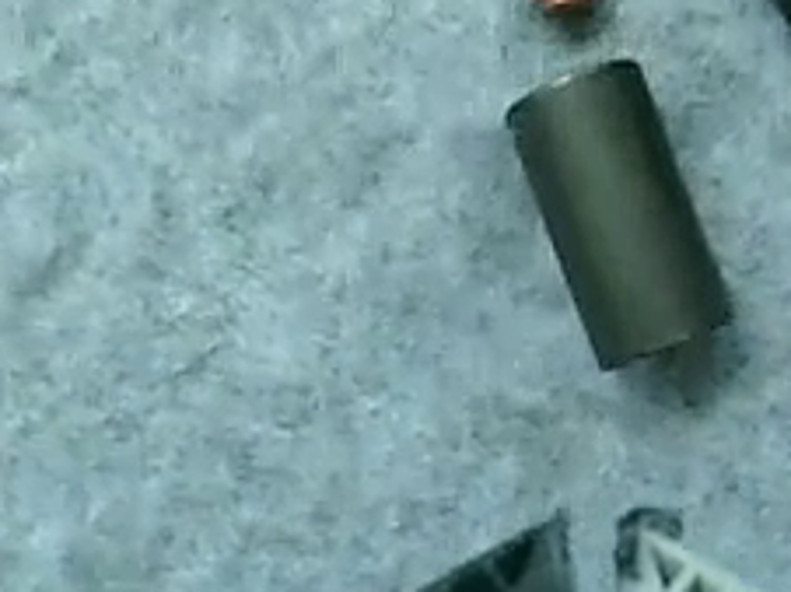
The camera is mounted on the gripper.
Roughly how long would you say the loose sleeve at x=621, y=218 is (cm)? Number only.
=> 3.5
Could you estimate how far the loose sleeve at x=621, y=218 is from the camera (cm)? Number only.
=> 18.7
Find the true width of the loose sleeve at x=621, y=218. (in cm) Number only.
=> 1.8
